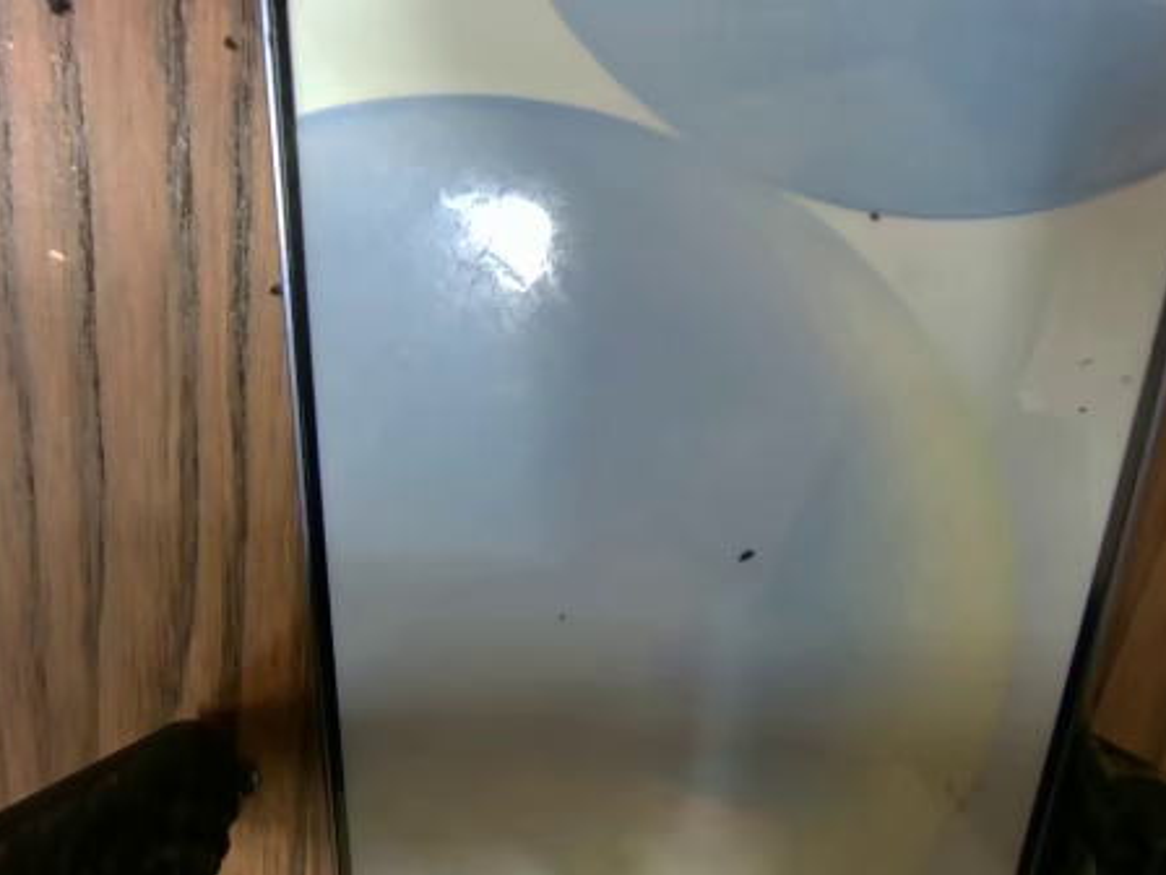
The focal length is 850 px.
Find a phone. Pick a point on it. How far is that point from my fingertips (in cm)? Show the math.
Where the fingertips would meet: at (631, 769), depth ~ 9.5 cm
Phone: at (737, 259), depth ~ 7.7 cm
Ahead = object depth - fingertip depth = 7.7 - 9.5 = -1.8 cm
Right of the fingertips ~ 1.0 cm
Down from the fingertips ~ -5.3 cm
Total distance = sqrt(ahead**2 + right**2 + down**2) = sqrt((-1.8)**2 + 1.0**2 + (-5.3)**2) = 5.7 cm
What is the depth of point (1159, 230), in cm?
7.7
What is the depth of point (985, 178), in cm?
7.5
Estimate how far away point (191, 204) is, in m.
0.078
